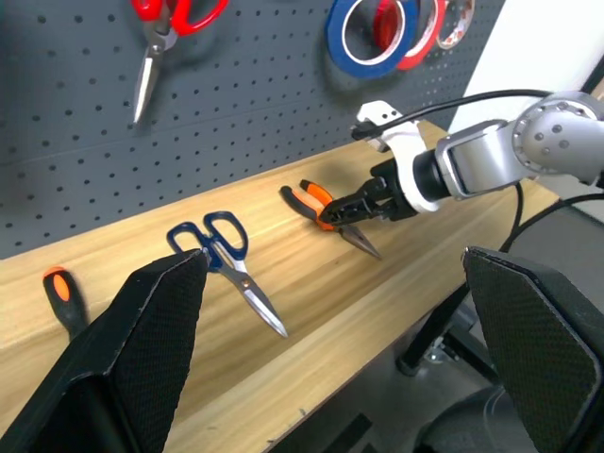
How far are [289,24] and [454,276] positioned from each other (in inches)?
13.65

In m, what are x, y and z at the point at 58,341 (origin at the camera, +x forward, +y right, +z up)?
(0.308, -0.202, -0.095)

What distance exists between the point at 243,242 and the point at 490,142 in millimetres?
265

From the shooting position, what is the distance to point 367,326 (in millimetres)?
372

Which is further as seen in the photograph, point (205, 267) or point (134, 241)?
point (134, 241)

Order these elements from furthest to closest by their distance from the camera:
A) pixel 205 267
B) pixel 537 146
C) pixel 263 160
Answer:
pixel 263 160 > pixel 537 146 > pixel 205 267

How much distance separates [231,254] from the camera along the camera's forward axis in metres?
0.404

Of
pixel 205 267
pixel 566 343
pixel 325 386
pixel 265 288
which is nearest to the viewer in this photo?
pixel 566 343

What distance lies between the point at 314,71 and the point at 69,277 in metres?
0.365

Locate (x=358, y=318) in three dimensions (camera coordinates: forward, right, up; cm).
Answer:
(37.7, 5.9, -9.2)

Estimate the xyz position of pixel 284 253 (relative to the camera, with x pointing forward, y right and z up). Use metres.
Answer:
(0.426, -0.018, -0.029)

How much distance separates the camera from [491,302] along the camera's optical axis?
90 mm

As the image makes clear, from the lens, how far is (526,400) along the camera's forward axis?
76mm

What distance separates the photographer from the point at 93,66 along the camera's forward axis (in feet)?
1.009

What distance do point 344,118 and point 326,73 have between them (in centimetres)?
10.2

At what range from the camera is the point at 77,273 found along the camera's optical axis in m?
0.363

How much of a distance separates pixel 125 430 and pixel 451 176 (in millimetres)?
327

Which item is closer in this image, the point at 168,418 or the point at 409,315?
the point at 168,418

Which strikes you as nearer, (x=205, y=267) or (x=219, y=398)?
(x=205, y=267)

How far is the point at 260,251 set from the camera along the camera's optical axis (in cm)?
42.2

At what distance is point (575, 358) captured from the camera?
6.2cm

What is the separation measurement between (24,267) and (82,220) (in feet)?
0.225

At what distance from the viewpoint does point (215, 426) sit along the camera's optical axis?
11.18 inches
